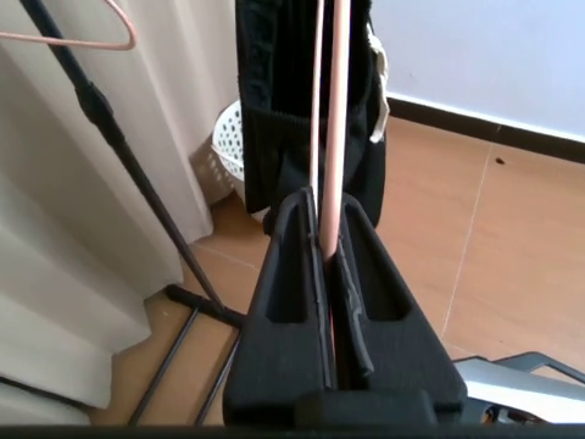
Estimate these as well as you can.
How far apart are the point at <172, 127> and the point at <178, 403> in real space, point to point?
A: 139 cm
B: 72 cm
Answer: B: 72 cm
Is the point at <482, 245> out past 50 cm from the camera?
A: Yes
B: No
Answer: A: Yes
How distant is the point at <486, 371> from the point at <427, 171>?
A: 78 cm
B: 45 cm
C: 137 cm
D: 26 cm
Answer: A: 78 cm
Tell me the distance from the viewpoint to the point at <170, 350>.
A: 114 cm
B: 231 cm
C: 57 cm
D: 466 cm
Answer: A: 114 cm
